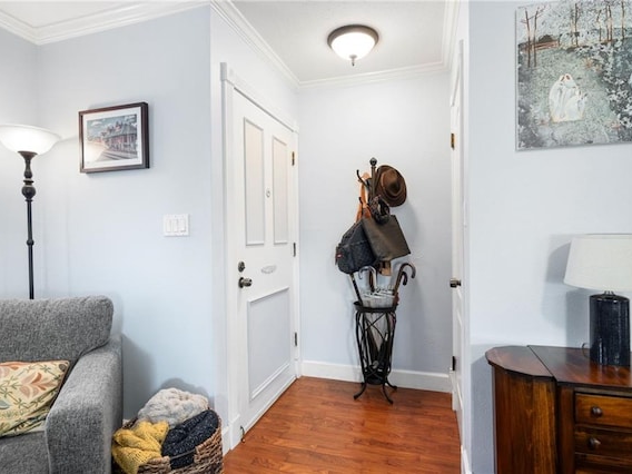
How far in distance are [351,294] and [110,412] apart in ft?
5.78

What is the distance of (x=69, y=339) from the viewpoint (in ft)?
5.21

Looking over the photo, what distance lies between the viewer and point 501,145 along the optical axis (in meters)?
1.40

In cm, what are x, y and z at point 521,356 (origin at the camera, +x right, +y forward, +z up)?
(76, 127, -44)

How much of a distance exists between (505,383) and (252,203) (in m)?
1.62

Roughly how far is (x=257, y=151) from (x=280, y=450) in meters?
1.77

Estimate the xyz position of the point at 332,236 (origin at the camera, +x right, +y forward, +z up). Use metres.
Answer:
(0.13, 2.75, 0.01)

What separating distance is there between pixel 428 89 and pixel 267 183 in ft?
4.53

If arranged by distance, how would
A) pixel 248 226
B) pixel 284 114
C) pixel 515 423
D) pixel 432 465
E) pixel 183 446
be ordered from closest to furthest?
pixel 515 423 → pixel 183 446 → pixel 432 465 → pixel 248 226 → pixel 284 114

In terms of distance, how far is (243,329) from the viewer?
2.05m

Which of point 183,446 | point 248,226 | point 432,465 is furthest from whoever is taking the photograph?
point 248,226

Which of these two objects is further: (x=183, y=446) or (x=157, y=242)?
(x=157, y=242)

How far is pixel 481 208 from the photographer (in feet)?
4.67

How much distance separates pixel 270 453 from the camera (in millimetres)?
1848

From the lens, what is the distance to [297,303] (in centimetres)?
282

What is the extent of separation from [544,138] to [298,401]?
7.03 feet

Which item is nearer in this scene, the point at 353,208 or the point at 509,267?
the point at 509,267

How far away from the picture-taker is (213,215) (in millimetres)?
1769

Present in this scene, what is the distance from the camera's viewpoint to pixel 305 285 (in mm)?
2832

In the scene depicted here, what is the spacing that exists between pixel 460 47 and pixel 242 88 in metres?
1.19

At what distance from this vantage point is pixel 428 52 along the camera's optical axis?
232 cm

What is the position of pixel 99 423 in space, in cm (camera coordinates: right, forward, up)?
(-75, 119, -64)
